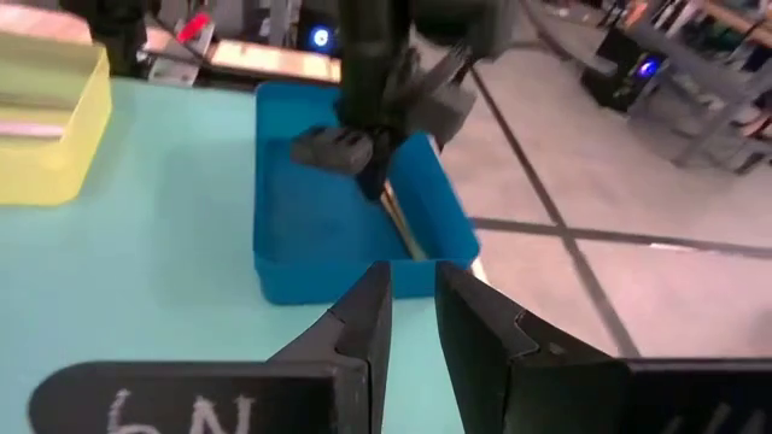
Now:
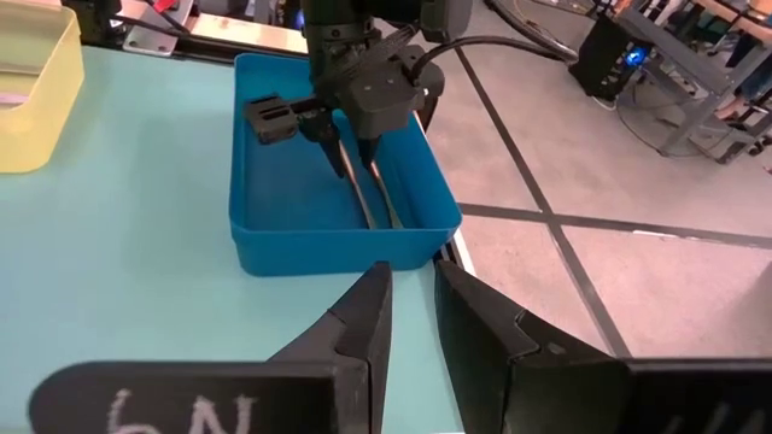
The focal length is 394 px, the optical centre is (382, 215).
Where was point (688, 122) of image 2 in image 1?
[703, 133]
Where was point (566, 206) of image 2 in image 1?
[580, 220]
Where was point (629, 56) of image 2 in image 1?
[641, 67]
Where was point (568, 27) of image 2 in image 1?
[579, 39]
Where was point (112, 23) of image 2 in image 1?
[138, 56]
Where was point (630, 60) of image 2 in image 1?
[643, 71]
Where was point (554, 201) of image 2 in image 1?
[568, 215]
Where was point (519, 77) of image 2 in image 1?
[530, 90]
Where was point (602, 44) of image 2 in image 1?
[613, 55]
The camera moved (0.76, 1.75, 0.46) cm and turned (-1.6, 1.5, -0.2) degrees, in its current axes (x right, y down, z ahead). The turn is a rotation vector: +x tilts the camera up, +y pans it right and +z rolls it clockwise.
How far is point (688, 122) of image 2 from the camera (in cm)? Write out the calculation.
Same point in image 1: (703, 133)
Lens distortion: small
Corrected for the turn = (703, 133) rotated by (1.6, -1.5, 0.2) degrees = (688, 124)
Parallax in y = 124 - 122 = 2 px, too small to triangulate
Estimated depth ≈ 258.9 cm
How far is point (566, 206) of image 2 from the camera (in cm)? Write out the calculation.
Same point in image 1: (580, 220)
Lens distortion: small
Corrected for the turn = (580, 220) rotated by (1.6, -1.5, 0.2) degrees = (567, 210)
Parallax in y = 210 - 206 = 4 px, too small to triangulate
Estimated depth ≈ 198.9 cm
